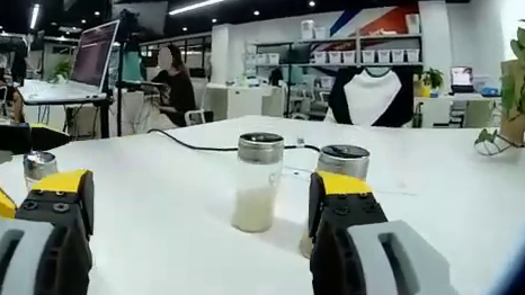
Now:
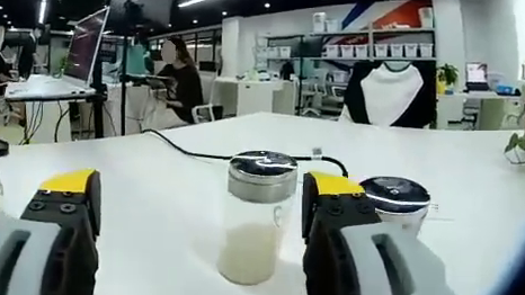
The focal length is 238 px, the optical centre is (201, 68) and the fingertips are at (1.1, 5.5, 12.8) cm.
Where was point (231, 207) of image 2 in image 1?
[239, 174]
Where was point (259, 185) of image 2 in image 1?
[258, 149]
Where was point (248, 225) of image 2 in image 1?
[251, 190]
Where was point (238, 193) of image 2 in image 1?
[245, 156]
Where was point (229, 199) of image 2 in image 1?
[237, 166]
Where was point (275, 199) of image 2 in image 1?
[270, 161]
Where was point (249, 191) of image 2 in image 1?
[252, 154]
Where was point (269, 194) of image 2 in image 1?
[266, 156]
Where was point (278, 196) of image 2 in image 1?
[272, 158]
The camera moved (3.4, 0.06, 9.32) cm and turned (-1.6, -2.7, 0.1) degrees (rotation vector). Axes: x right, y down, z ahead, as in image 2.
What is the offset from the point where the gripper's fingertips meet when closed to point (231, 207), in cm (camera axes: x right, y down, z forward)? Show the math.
Match in image 1: (239, 174)
Lens distortion: too large to triangulate
Depth by eye ≈ 15.9 cm
Right of the camera ≈ 2.3 cm
Down from the camera ≈ 10.7 cm
From the fingertips = (right, down, depth) − fingertips = (2.3, 10.7, 15.9) − (1.1, 5.5, 12.8) = (1.2, 5.2, 3.1) cm
Would the fingertips close on that exact spot? no
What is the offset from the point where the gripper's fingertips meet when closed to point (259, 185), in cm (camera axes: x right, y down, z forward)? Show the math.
Match in image 1: (258, 149)
Lens distortion: too large to triangulate
Depth by eye ≈ 14.5 cm
Right of the camera ≈ 4.0 cm
Down from the camera ≈ 8.0 cm
From the fingertips = (right, down, depth) − fingertips = (4.0, 8.0, 14.5) − (1.1, 5.5, 12.8) = (2.9, 2.5, 1.7) cm
Would the fingertips close on that exact spot? no
